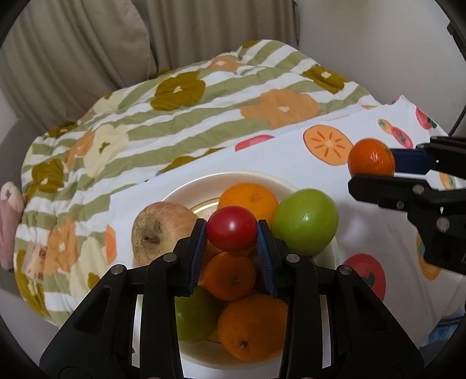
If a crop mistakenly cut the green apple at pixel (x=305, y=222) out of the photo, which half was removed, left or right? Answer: right
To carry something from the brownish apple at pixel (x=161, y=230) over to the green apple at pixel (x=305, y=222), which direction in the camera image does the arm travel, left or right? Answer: right
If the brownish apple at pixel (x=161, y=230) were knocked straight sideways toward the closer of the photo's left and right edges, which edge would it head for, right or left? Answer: left
